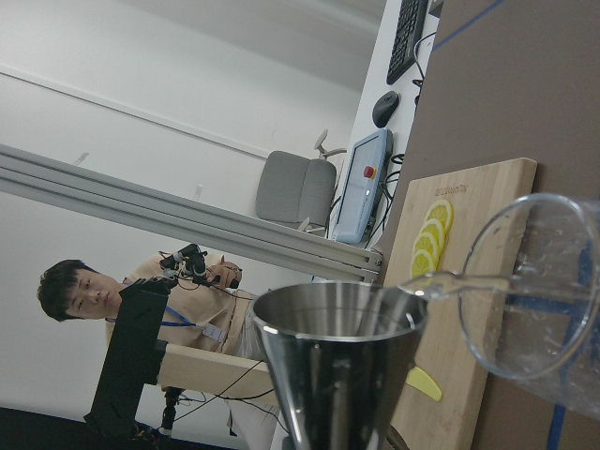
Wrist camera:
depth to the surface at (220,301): 1.749m
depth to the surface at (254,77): 2.658m
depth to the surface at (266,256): 0.668m
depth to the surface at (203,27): 2.598m
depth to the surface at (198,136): 2.559m
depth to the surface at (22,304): 2.300m
